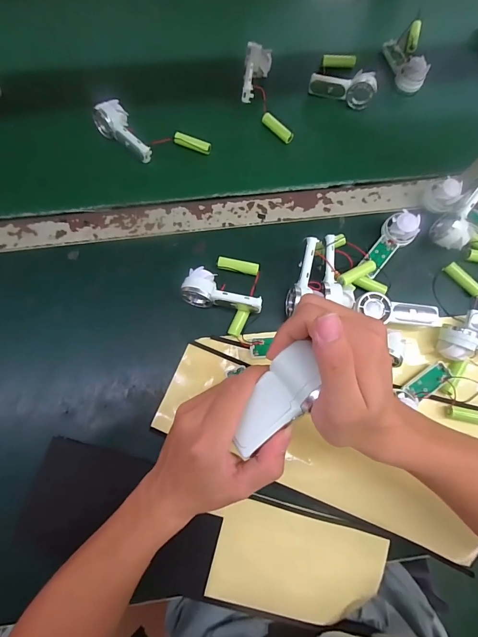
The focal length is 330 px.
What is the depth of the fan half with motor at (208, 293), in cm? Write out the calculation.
Edge pixels: (188, 274), (260, 312)
Actual size ≈ 9.4 cm
Apparent size = sqrt((260 - 188)^2 + (312 - 274)^2) = 81 px
Distance from the camera = focal length * actual size / apparent size = 330 * 9.4 / 81 = 38.3 cm
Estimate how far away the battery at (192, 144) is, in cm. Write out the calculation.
Edge pixels: (173, 137), (210, 150)
Actual size ≈ 5.5 cm
Apparent size = sqrt((210 - 173)^2 + (150 - 137)^2) = 39 px
Distance from the camera = focal length * actual size / apparent size = 330 * 5.5 / 39 = 46.5 cm
